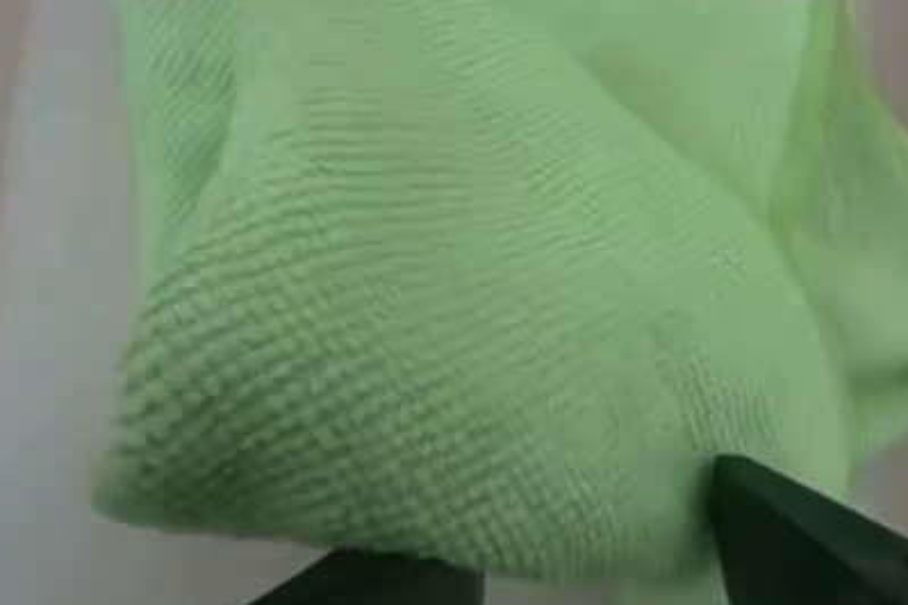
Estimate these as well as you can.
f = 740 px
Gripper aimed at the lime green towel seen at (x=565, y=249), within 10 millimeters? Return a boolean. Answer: false
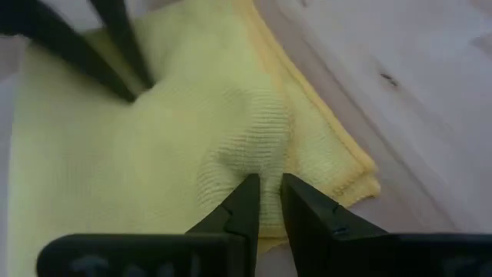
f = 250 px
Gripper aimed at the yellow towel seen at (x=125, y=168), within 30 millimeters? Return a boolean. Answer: false
